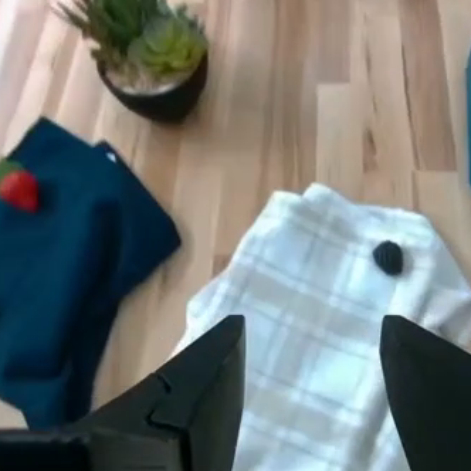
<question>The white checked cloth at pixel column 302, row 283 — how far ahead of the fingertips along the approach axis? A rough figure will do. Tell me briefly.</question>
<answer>I'd say 0.24 m.</answer>
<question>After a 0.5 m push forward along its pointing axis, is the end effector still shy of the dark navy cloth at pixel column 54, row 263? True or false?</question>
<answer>false</answer>
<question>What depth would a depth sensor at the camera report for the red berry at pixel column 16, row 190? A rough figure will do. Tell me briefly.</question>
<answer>The depth is 0.40 m.</answer>
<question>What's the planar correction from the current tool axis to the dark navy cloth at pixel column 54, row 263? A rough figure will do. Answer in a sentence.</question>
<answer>Move the gripper 0.20 m to the left and 0.08 m down.</answer>
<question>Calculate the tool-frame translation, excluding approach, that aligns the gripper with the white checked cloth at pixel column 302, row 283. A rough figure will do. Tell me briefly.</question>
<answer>It's 0.01 m to the right and 0.09 m down.</answer>
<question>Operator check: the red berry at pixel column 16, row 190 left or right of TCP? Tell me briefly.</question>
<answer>Left for the red berry at pixel column 16, row 190.</answer>
